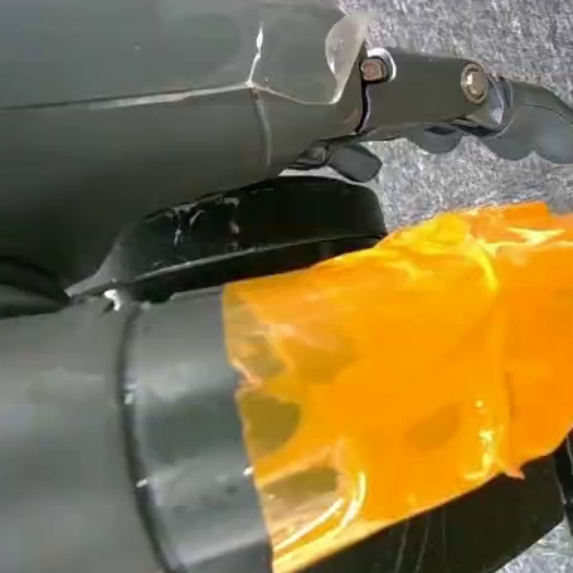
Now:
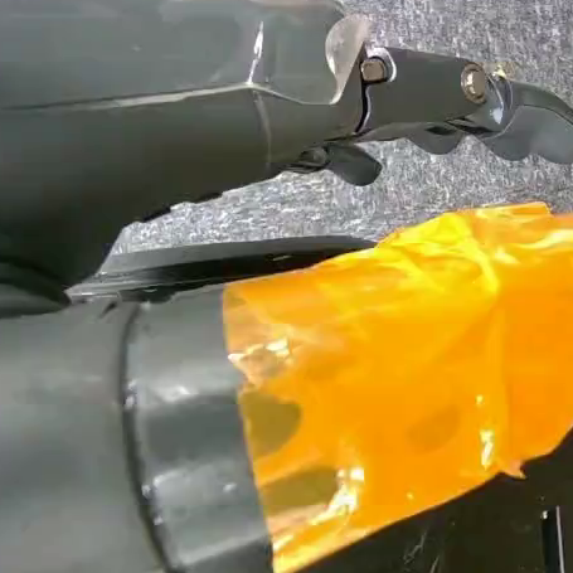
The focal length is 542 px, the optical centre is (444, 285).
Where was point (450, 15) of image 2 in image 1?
[414, 28]
